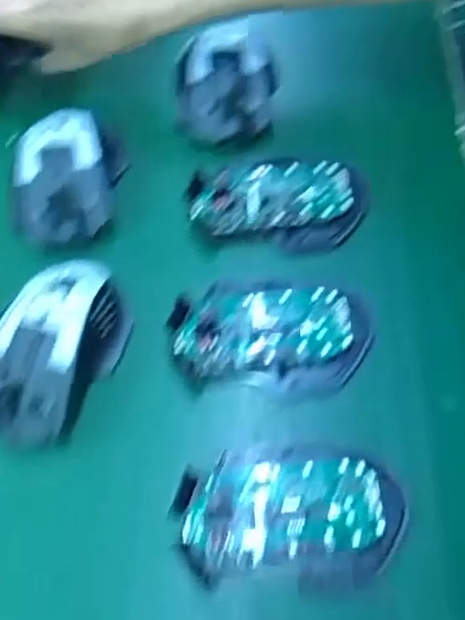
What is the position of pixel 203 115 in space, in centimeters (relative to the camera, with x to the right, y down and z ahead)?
(-2.0, -13.6, 46.1)

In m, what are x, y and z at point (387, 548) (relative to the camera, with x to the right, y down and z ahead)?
(0.078, 0.119, 0.329)

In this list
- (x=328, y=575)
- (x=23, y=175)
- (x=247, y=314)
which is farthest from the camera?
(x=23, y=175)

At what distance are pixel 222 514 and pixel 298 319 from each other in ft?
0.39

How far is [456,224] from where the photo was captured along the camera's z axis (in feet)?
1.41

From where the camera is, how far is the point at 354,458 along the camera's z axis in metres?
0.35

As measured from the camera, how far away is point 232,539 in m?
0.33

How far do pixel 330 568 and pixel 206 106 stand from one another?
1.012ft

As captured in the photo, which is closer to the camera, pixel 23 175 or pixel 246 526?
pixel 246 526

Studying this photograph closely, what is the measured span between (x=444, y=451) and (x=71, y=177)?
0.28m

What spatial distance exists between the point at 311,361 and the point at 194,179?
15.4 centimetres

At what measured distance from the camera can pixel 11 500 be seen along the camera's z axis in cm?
47.5

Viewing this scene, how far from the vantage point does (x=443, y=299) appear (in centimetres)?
40.6

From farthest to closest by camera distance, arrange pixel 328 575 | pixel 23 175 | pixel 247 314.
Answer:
pixel 23 175, pixel 247 314, pixel 328 575

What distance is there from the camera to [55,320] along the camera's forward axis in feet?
1.21

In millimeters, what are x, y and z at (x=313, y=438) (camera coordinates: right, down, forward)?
(44, 70, 357)

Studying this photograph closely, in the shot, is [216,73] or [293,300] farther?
[216,73]

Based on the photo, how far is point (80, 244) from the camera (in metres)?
0.41

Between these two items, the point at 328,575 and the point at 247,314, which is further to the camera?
the point at 247,314

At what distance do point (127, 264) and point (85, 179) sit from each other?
0.06 meters

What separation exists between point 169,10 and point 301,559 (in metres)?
0.34

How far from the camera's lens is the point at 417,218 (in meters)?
0.44

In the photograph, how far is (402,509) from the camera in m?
0.34
